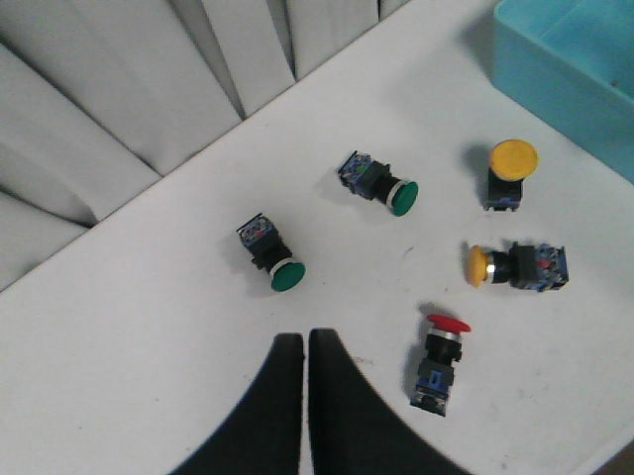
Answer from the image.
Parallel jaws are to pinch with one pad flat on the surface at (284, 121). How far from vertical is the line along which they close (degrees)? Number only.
0
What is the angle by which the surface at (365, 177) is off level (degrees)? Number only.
3
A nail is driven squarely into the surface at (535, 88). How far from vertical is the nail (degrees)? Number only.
86
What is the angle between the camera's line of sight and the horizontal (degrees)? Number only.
66
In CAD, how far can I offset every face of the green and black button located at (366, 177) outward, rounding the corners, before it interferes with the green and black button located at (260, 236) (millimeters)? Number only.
84
